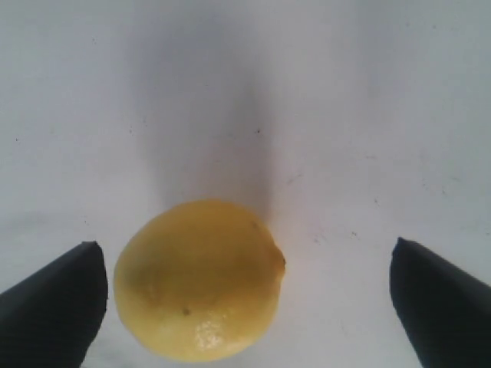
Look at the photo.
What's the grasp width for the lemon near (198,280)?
0.059 meters
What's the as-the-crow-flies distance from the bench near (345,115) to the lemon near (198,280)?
0.089 meters
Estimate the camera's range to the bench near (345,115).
0.158 meters
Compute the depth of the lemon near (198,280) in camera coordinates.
0.121 meters
